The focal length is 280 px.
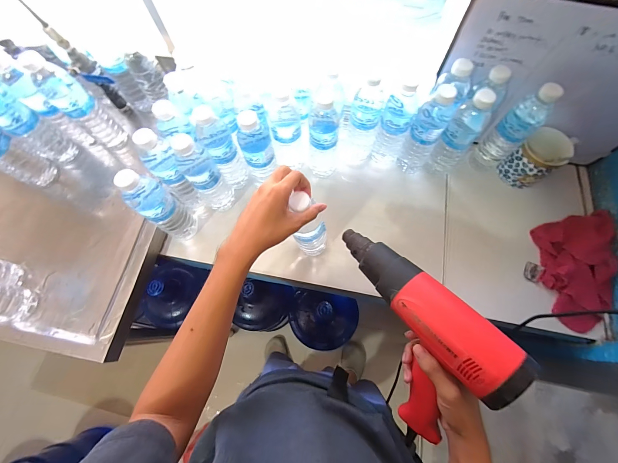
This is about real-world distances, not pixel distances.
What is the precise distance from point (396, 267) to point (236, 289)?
208 millimetres

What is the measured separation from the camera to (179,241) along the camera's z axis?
590 mm

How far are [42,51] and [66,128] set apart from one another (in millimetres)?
140

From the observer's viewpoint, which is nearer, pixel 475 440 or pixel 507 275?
pixel 475 440

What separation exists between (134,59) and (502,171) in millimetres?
790

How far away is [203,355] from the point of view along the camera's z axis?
1.089 ft

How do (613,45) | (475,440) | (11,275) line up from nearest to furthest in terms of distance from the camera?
(475,440), (613,45), (11,275)

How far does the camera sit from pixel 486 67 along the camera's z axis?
49.2 centimetres

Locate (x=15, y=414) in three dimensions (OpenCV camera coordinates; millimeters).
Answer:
(-1321, 821, 1245)

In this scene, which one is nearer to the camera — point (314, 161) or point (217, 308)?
point (217, 308)

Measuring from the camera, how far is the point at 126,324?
0.513 metres

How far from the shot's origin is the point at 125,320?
1.676ft

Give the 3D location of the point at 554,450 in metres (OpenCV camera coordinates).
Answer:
(0.999, 0.891, 1.125)

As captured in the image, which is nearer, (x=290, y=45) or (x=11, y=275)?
(x=11, y=275)

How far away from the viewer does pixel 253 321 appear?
0.996 meters

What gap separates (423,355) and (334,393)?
16.1cm

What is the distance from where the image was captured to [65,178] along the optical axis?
610 mm

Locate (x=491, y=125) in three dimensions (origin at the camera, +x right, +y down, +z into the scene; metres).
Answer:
(0.378, -0.220, 0.574)

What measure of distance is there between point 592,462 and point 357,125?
5.398ft

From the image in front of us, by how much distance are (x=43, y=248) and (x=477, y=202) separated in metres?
0.918

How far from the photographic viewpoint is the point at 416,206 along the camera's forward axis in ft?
1.943

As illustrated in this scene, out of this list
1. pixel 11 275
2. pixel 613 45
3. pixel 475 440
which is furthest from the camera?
pixel 11 275

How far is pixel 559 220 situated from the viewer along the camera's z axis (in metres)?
0.577
